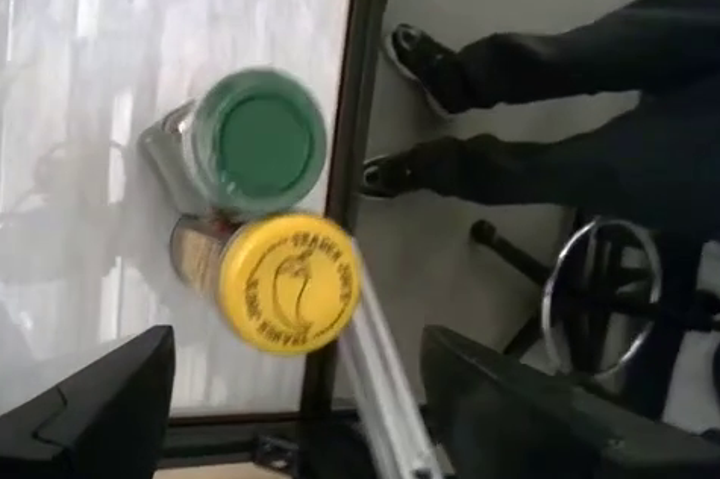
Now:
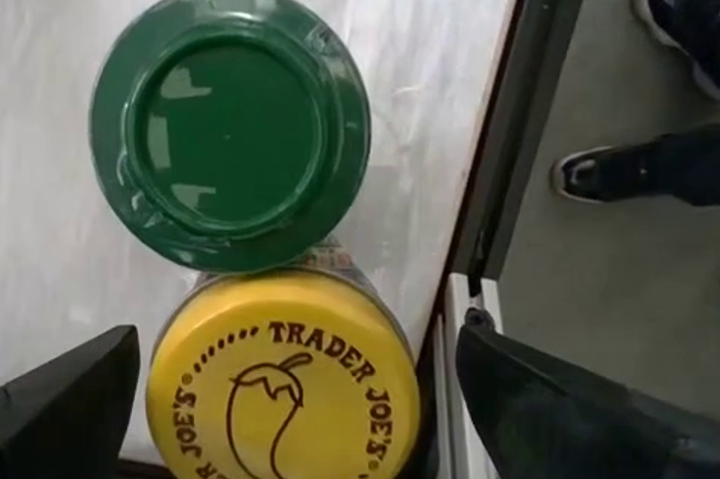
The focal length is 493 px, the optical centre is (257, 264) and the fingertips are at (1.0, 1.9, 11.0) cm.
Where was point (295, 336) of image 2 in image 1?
[304, 240]
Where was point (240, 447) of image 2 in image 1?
[281, 306]
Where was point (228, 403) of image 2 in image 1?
[274, 283]
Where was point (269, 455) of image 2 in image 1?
[295, 308]
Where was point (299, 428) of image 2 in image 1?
[309, 290]
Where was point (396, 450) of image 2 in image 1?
[354, 296]
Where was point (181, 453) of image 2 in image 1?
[248, 320]
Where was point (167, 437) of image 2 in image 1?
[242, 309]
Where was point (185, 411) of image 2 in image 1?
[252, 291]
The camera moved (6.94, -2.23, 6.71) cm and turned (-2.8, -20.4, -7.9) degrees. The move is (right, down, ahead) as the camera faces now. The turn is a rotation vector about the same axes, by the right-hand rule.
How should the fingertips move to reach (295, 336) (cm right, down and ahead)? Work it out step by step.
In image 1: (304, 240)
Lens distortion: small
Corrected for the turn = (304, 240) rotated by (2.8, 20.4, 7.9) degrees = (501, 232)
Disparity in x = 501 - 295 = 206 px
Pixels from centre = 501 - 257 = 244 px
Depth = (focal length * move right - pixels from centre * move ahead) / disparity = (493 * 6.94 - 244 * 6.71) / 206 = (3421.42 - 1637.24) / 206 = 1784.18 / 206 = 8.7 cm
Right of the camera = (x - centre x) * depth / focal length = (295 - 257) * 8.7 / 493 = 0.7 cm
Down from the camera = (y - centre y) * depth / focal length = (336 - 264) * 8.7 / 493 = 1.3 cm
Offset = (right, down, depth) - fingertips = (0.7, 1.3, 8.7) - (1.0, 1.9, 11.0) = (-0.3, -0.6, -2.3) cm
Between the fingers? maybe
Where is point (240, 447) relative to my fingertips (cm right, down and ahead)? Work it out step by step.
In image 1: (281, 306)
Lens distortion: small
Corrected for the turn = (281, 306) rotated by (2.8, 20.4, 7.9) degrees = (462, 300)
Disparity in x = 462 - 240 = 222 px
Pixels from centre = 462 - 257 = 205 px
Depth = (focal length * move right - pixels from centre * move ahead) / disparity = (493 * 6.94 - 205 * 6.71) / 222 = (3421.42 - 1375.55) / 222 = 2045.87 / 222 = 9.2 cm
Right of the camera = (x - centre x) * depth / focal length = (240 - 257) * 9.2 / 493 = -0.3 cm
Down from the camera = (y - centre y) * depth / focal length = (447 - 264) * 9.2 / 493 = 3.4 cm
Offset = (right, down, depth) - fingertips = (-0.3, 3.4, 9.2) - (1.0, 1.9, 11.0) = (-1.3, 1.5, -1.8) cm
Between the fingers? yes
